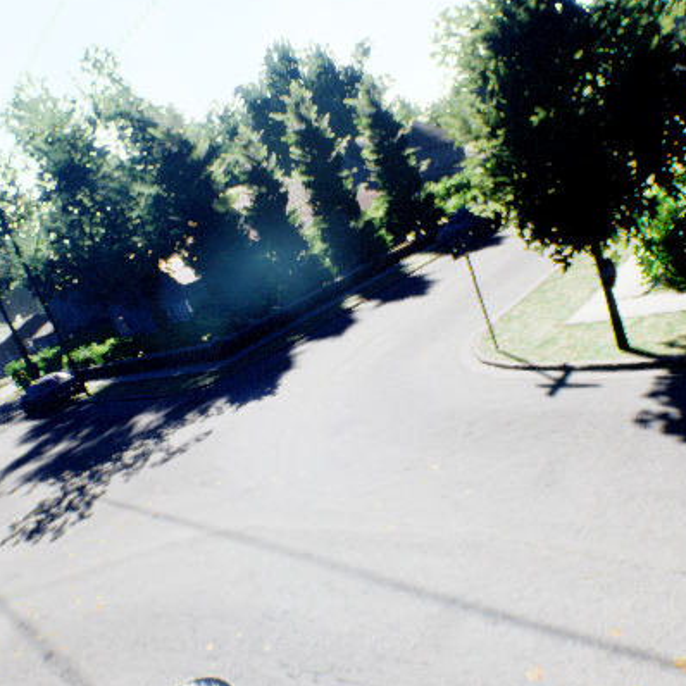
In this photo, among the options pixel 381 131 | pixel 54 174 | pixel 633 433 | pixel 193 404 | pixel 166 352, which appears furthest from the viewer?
pixel 381 131

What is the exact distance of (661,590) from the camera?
4.92 metres

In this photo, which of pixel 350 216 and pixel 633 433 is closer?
pixel 633 433

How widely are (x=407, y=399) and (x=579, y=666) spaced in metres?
6.84

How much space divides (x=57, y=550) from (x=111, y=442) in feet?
22.0

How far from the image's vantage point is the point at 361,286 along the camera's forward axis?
2785 centimetres

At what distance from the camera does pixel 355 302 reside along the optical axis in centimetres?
2391

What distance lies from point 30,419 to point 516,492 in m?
27.3

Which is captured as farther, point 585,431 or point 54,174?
point 54,174

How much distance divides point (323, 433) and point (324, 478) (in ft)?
6.42

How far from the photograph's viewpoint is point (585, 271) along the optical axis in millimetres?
15267

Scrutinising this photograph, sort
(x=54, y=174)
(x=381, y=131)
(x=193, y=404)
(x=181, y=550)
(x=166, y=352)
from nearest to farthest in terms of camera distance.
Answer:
(x=181, y=550)
(x=193, y=404)
(x=54, y=174)
(x=166, y=352)
(x=381, y=131)

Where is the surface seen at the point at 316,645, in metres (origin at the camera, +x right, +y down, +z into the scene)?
(-0.30, 3.05, 5.55)

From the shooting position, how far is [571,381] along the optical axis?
940 centimetres

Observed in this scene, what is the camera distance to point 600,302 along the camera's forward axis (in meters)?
12.4

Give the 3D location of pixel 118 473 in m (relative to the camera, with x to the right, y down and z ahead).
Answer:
(-5.64, 3.23, 13.20)

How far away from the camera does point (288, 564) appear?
7.02 meters

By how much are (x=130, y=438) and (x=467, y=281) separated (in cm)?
1251

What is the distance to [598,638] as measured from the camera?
4.65 m

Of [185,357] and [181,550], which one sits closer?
[181,550]

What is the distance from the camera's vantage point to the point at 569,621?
4899 millimetres

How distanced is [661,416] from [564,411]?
1287 millimetres

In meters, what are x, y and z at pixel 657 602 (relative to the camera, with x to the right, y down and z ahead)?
(2.55, 2.14, 4.81)
